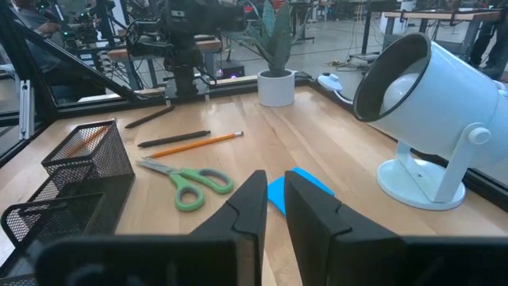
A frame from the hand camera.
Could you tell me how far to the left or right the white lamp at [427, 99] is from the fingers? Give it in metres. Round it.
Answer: That's 0.16 metres to the right.
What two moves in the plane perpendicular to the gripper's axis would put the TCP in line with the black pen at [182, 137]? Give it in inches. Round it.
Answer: In the gripper's own frame, pointing the fingers straight at the black pen at [182, 137] calls for a shift of 6 inches to the left and 5 inches down.
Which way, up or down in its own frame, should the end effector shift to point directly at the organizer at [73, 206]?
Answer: To aim directly at the organizer at [73, 206], the end effector must shift, in its own frame, down.
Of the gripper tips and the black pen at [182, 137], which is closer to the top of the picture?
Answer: The black pen at [182, 137] is nearer the top of the picture than the gripper tips.
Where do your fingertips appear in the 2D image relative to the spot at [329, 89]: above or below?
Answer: In the 2D image, the fingertips are below the spot at [329, 89].
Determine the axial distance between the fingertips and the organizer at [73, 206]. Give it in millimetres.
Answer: About 133 millimetres along the axis.
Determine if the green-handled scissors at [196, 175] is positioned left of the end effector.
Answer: yep
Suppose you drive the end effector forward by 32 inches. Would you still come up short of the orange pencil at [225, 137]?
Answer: nope
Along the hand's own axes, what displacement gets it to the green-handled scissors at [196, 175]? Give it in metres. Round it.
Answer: Move the gripper 0.10 metres to the left, 0.13 metres down and 0.26 metres forward.
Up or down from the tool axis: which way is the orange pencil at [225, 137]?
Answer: In the gripper's frame, pointing straight at the orange pencil at [225, 137] requires the gripper to move down.
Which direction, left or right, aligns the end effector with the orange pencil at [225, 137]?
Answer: Left!
